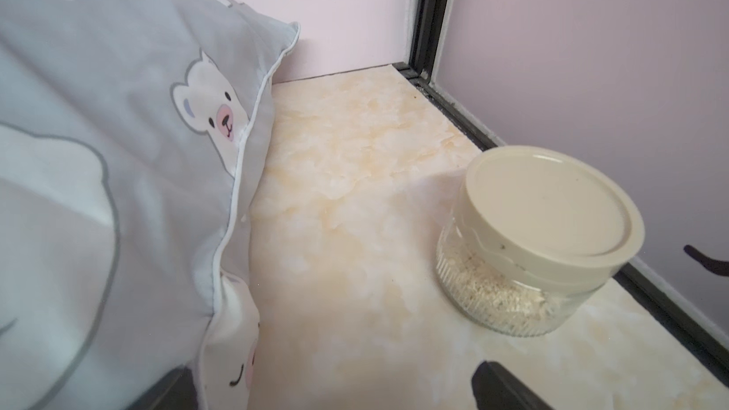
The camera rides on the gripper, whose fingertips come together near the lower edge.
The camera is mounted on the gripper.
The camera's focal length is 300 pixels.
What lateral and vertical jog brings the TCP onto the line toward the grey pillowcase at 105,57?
left: 10.9 cm; up: 8.9 cm
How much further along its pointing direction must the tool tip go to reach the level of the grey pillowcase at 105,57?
9.0 cm
